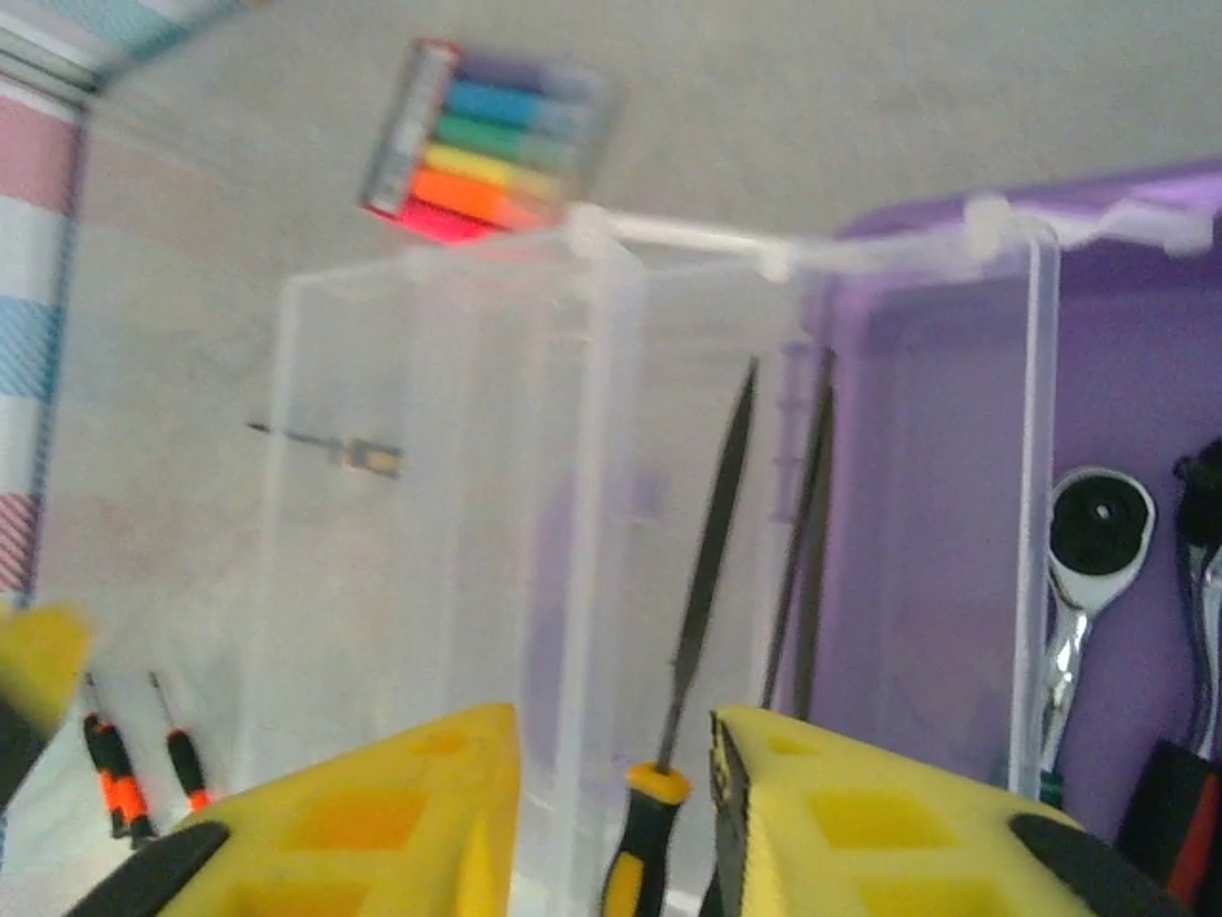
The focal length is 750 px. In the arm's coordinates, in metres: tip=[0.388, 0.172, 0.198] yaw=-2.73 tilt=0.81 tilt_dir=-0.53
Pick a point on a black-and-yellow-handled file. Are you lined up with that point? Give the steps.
Black-and-yellow-handled file: at (646, 868)
Going straight down, the gripper lands at: (906, 645)
Gap right in the picture ~ -0.053 m
Gap up in the picture ~ -0.053 m
Picture right, in the arm's axes = (cos(yaw), sin(yaw)) = (cos(-2.73), sin(-2.73)) = (-0.916, -0.400)
Picture up, in the arm's axes = (-sin(yaw), cos(yaw)) = (0.400, -0.916)
Move = gap right * picture right + gap up * picture up = -0.053 * (-0.916, -0.400) + (-0.053) * (0.400, -0.916) = (0.027, 0.070) m
Target = tip + move = (0.388, 0.172) + (0.027, 0.070) = (0.415, 0.242) m
Distance to move = sqrt(0.027**2 + 0.070**2) = 0.075 m
Lined up (within 0.02 m)? 0.075 >= 0.02, so no
